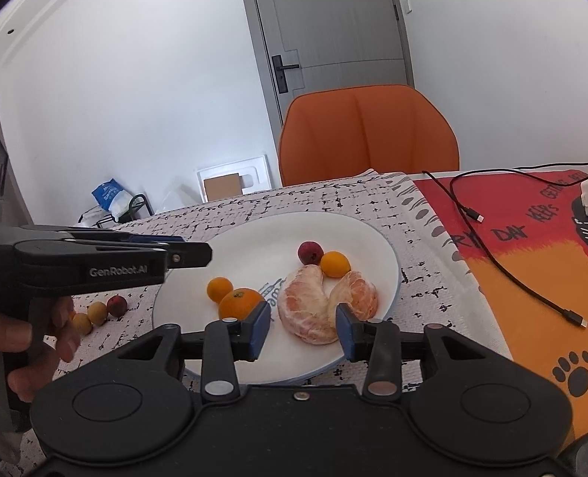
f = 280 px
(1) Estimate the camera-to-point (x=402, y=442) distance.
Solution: approx. 0.038 metres
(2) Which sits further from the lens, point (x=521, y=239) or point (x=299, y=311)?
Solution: point (x=521, y=239)
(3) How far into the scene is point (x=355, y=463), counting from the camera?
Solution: approx. 0.035 metres
